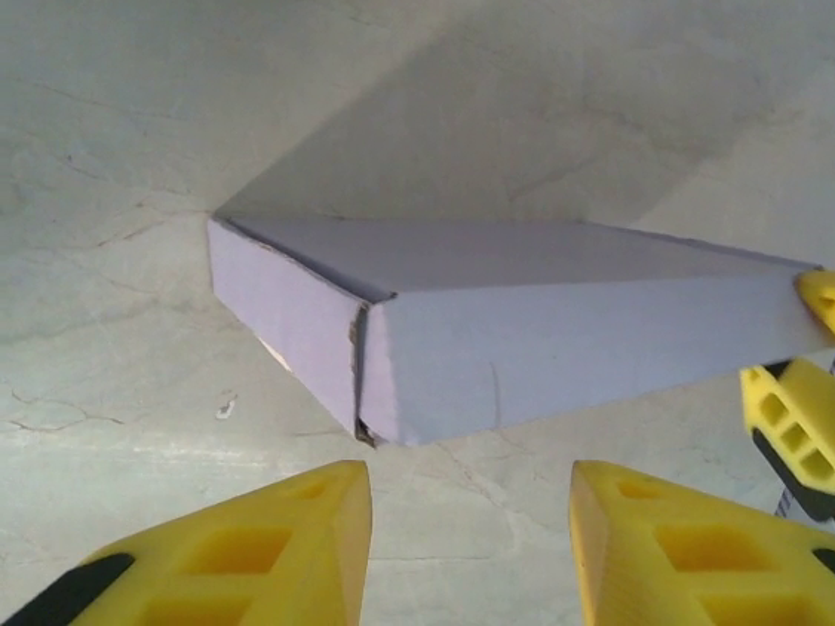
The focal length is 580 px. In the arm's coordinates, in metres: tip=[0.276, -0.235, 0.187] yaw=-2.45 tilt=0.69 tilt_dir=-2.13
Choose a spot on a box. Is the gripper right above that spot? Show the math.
Box: pixel (426, 333)
Where the gripper would land: (376, 419)
Gap right in the image ≈ 0.010 m
Gap up in the image ≈ 0.017 m
Image right, in the arm's axes = (cos(yaw), sin(yaw)) = (cos(-2.45), sin(-2.45)) = (-0.770, -0.638)
Image up, in the arm's axes = (-sin(yaw), cos(yaw)) = (0.638, -0.770)
Move = gap right × image right + gap up × image up = 0.010 × (-0.770, -0.638) + 0.017 × (0.638, -0.770) = (0.003, -0.019) m
New position = tip + move = (0.276, -0.235) + (0.003, -0.019) = (0.279, -0.254) m
Distance to move = √(0.003² + (-0.019)²) = 0.019 m
Lined up (within 0.02 m)? 0.019 < 0.02, so yes
